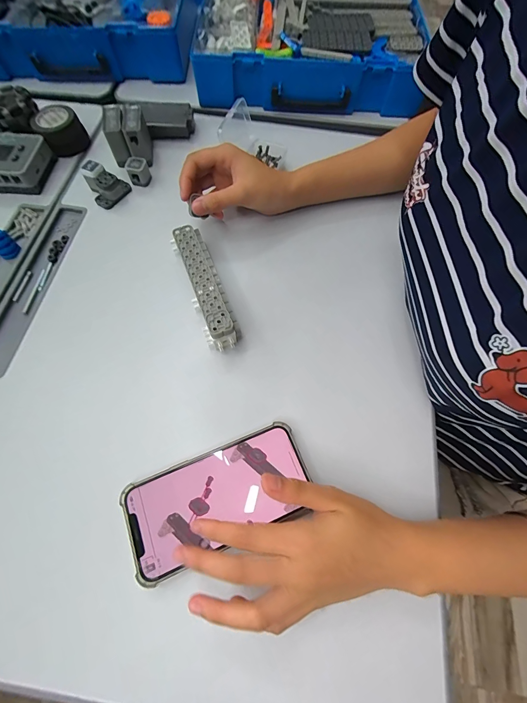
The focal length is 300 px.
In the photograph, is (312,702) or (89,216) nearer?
(312,702)

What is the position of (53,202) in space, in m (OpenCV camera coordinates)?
(-0.285, -0.202, 0.404)

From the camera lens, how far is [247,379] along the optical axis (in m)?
0.33

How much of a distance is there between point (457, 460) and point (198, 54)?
2.206 ft

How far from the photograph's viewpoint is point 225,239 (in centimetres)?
38.6

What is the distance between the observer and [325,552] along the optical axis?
8.34 inches

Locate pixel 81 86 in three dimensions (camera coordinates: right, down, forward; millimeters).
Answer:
(-304, -441, 497)

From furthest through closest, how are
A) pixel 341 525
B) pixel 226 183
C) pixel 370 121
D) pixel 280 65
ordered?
pixel 370 121 → pixel 280 65 → pixel 226 183 → pixel 341 525

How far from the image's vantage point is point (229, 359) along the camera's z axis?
1.068 ft

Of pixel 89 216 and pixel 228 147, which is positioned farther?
pixel 89 216

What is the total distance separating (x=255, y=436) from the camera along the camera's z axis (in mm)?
286

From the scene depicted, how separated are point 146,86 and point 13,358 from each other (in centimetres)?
49.7

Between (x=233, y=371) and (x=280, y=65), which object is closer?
(x=233, y=371)

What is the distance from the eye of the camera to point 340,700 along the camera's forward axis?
0.23m

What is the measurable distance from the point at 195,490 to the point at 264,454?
0.228ft

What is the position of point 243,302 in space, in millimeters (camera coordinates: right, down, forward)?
(-23, -58, 351)

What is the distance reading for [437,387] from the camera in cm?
27.7

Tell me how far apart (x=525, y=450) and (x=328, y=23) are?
2.118 ft

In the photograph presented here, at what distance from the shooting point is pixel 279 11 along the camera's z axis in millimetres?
475

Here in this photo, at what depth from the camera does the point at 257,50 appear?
431 millimetres

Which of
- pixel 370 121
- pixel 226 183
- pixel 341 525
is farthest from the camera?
pixel 370 121

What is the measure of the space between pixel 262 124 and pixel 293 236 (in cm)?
21.1

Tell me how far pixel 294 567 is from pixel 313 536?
2.3cm
